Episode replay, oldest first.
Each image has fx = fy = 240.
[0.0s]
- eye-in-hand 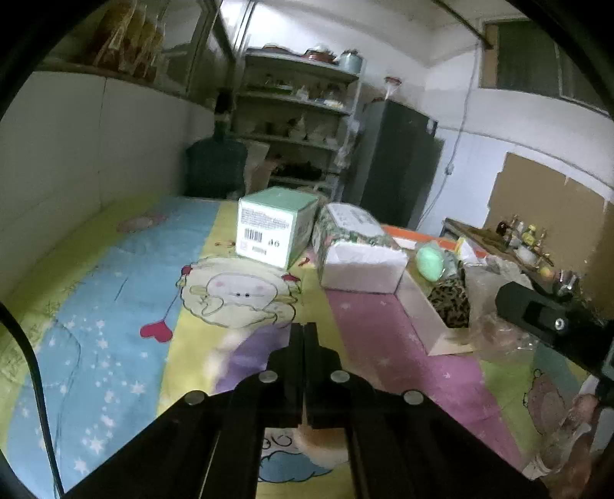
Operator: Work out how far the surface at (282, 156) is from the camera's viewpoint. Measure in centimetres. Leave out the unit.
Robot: 198.3
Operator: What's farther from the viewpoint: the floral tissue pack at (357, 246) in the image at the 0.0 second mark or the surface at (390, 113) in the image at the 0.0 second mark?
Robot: surface at (390, 113) in the image at the 0.0 second mark
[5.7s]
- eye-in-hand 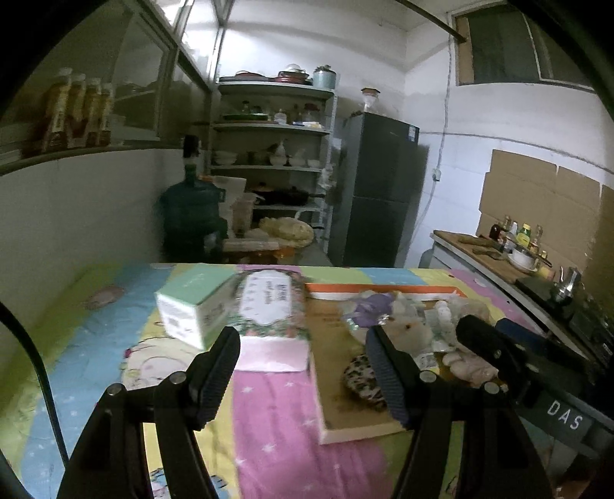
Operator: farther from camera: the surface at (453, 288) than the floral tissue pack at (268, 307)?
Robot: Yes.
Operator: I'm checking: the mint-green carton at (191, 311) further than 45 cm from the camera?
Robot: No.
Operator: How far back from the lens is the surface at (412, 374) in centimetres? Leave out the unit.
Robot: 7.7
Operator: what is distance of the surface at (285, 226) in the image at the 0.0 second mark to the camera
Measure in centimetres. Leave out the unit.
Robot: 22.6
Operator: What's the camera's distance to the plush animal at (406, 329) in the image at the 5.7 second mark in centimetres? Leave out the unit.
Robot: 21.3
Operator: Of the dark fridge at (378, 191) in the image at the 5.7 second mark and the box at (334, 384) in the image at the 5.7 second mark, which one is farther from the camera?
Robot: dark fridge
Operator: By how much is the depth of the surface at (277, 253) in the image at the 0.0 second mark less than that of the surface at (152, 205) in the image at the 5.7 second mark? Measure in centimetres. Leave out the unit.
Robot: 52.5
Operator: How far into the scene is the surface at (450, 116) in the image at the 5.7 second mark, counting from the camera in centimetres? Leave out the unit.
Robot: 140.7
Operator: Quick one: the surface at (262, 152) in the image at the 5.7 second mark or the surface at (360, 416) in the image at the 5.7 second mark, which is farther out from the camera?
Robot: surface at (262, 152) in the image at the 5.7 second mark
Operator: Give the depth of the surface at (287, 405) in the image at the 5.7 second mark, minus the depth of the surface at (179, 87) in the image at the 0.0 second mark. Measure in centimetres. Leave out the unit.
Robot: -50.4
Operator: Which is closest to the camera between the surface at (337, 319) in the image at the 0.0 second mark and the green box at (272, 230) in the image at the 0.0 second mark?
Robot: surface at (337, 319) in the image at the 0.0 second mark
